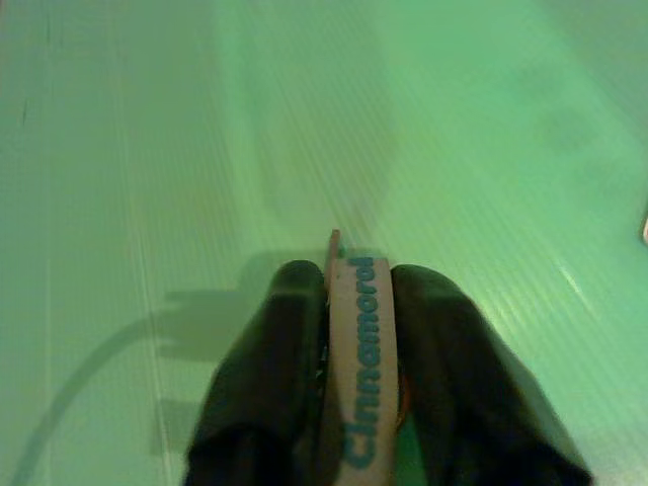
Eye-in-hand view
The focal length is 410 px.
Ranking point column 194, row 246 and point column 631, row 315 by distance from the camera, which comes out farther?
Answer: point column 194, row 246
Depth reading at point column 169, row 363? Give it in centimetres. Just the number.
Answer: 13
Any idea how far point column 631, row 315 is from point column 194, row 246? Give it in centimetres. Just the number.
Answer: 13
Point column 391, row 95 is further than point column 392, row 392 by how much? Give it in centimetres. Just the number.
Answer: 7
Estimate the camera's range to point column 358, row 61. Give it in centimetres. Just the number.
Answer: 15
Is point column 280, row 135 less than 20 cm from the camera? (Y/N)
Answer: Y.
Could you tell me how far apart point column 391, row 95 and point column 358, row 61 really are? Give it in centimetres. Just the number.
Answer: 2
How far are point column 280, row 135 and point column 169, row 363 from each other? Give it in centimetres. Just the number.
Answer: 9
